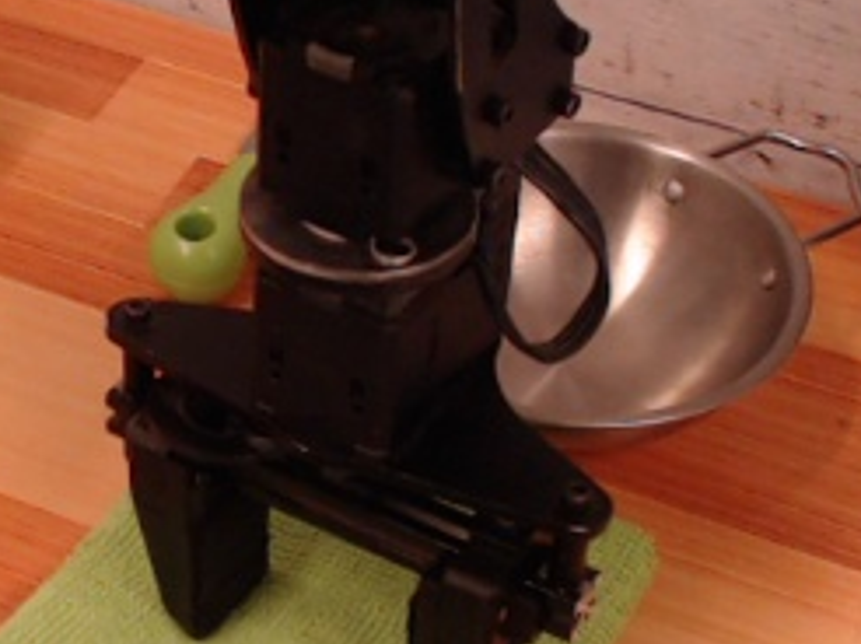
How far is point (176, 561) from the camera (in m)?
0.419
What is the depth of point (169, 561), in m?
0.421
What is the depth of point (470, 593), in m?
0.373
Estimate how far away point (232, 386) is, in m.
0.392
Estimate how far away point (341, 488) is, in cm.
39.7
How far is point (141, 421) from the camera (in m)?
0.407
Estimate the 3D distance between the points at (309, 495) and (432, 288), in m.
0.055
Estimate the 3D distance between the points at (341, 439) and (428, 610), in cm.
3.5
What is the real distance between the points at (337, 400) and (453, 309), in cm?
2.6
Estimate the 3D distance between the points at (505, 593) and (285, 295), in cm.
6.6
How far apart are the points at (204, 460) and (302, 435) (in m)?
0.031
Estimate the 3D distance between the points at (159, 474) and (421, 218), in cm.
8.6
